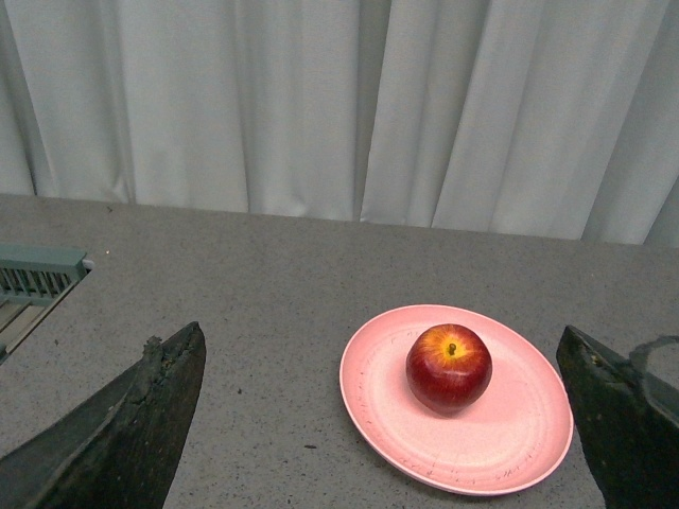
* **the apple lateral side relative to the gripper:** right
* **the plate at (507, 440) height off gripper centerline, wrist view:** 27.2 cm down
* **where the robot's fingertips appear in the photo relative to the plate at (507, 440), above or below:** above
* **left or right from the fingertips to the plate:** right
